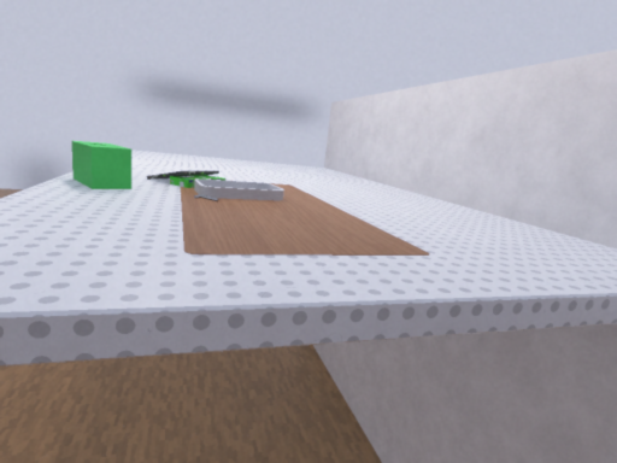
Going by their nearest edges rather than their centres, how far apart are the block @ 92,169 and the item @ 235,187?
0.093 m
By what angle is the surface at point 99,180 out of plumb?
0°
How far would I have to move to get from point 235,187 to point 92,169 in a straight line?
0.222 m
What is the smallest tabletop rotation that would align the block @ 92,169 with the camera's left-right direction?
46°
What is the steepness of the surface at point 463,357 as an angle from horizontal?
90°
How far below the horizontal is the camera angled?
13°
